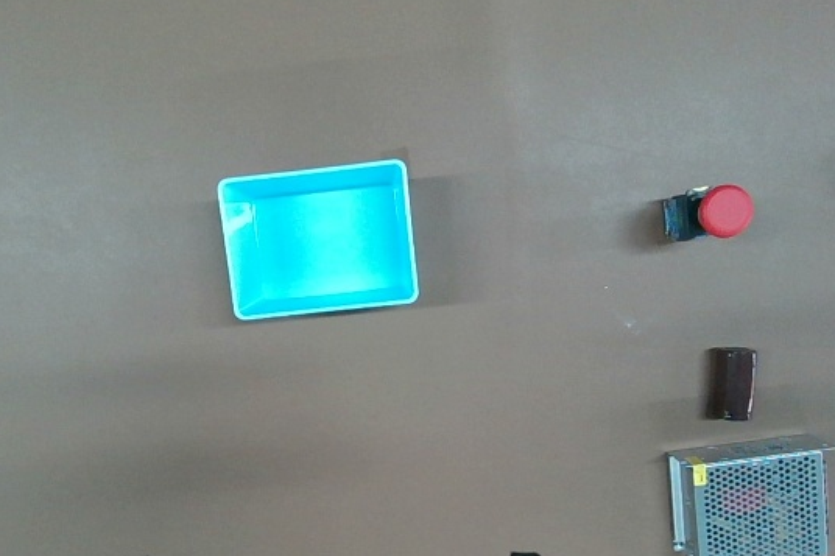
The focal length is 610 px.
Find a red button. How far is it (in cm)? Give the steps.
Pixel: (726, 206)
Endpoints: (700, 211), (753, 211)
Size in pixels = 753 - 700 = 53 px
Physical size ≈ 3.8 cm
Depth = focal length × physical size / size in pixels = 610 × 3.8 / 53 = 43.7 cm
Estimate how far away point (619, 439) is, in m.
0.547
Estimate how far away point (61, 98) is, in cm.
52.1
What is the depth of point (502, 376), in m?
0.542
